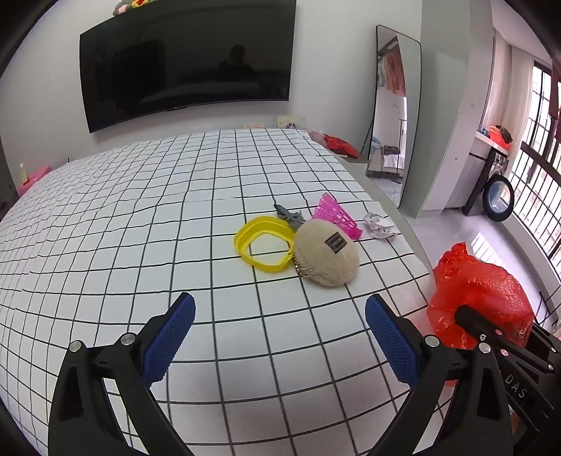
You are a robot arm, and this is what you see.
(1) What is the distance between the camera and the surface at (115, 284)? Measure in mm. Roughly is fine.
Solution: 195
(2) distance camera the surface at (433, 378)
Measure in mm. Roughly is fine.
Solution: 44
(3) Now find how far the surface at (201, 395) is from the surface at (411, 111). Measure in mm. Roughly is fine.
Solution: 1834
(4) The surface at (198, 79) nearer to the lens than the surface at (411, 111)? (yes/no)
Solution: Yes.
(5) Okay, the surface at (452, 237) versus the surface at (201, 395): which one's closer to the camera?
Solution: surface at (201, 395)
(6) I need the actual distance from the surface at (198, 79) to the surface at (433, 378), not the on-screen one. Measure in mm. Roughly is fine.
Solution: 1427
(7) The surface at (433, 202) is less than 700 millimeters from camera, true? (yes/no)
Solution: No.
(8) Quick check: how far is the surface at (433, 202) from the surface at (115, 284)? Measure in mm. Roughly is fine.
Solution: 1987
